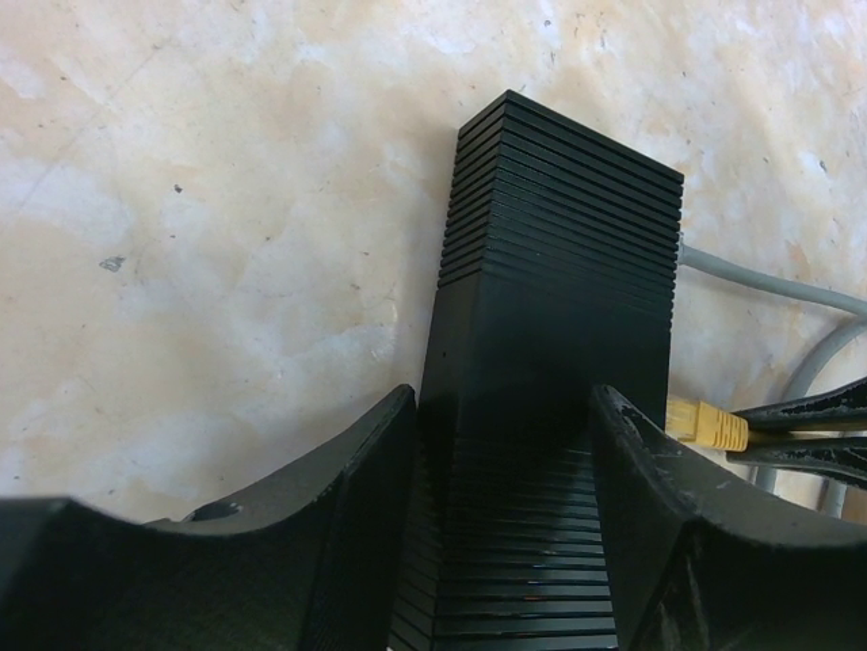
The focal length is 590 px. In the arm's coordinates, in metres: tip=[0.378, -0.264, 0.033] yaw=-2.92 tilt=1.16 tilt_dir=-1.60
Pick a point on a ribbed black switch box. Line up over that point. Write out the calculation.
Ribbed black switch box: at (550, 326)
Spot straight below the gripper: (502, 401)
Offset right in the picture ≈ 0.009 m
Offset up in the picture ≈ 0.019 m
Picture right, in the arm's axes = (cos(yaw), sin(yaw)) = (cos(-2.92), sin(-2.92)) = (-0.976, -0.220)
Picture up, in the arm's axes = (-sin(yaw), cos(yaw)) = (0.220, -0.976)
Move = offset right × picture right + offset up × picture up = 0.009 × (-0.976, -0.220) + 0.019 × (0.220, -0.976) = (-0.005, -0.021) m
New position = tip + move = (0.378, -0.264) + (-0.005, -0.021) = (0.373, -0.285) m
Length of the move = √((-0.005)² + (-0.021)²) = 0.022 m
Lined up before the move (within 0.02 m)? 0.022 ≥ 0.02, so no
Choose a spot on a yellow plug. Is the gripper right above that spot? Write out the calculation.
Yellow plug: at (698, 423)
Spot straight below the gripper: (502, 401)
Offset right in the picture ≈ 0.072 m
Offset up in the picture ≈ -0.003 m
Picture right, in the arm's axes = (cos(yaw), sin(yaw)) = (cos(-2.92), sin(-2.92)) = (-0.976, -0.220)
Picture up, in the arm's axes = (-sin(yaw), cos(yaw)) = (0.220, -0.976)
Move = offset right × picture right + offset up × picture up = 0.072 × (-0.976, -0.220) + (-0.003) × (0.220, -0.976) = (-0.071, -0.013) m
New position = tip + move = (0.378, -0.264) + (-0.071, -0.013) = (0.307, -0.277) m
Length of the move = √((-0.071)² + (-0.013)²) = 0.072 m
Lined up (within 0.02 m)? 0.072 ≥ 0.02, so no
